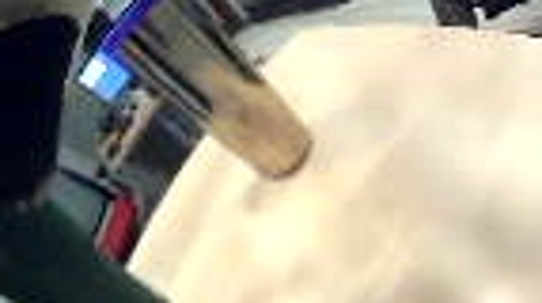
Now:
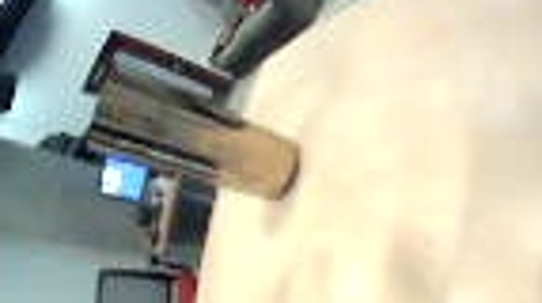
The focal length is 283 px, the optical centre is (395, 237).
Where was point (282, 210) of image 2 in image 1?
[274, 191]
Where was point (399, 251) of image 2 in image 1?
[384, 279]
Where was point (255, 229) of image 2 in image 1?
[237, 195]
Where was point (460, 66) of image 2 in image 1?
[490, 139]
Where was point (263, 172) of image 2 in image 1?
[265, 143]
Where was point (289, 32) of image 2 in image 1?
[320, 0]
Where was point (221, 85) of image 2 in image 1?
[234, 22]
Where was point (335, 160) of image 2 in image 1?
[344, 168]
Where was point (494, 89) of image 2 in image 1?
[512, 174]
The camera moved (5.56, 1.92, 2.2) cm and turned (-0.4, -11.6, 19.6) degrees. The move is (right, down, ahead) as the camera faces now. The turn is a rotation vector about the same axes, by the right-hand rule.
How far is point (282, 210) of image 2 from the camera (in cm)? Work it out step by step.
In image 1: (274, 191)
Lens distortion: too large to triangulate
Depth by eye ≈ 40.4 cm
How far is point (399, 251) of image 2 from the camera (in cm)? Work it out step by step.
In image 1: (384, 279)
Lens distortion: small
Corrected for the turn = (384, 279) rotated by (0.4, 11.6, -19.6) degrees = (455, 269)
Disparity in x = 455 − 399 = 56 px
Pixels from centre = 455 − 395 = 60 px
Depth = (focal length × move right − pixels from centre × move ahead) ÷ disparity = (283 × 5.56 − 60 × 2.2) ÷ 56 = (1573.48 − 132) ÷ 56 = 1441.48 ÷ 56 = 25.7 cm
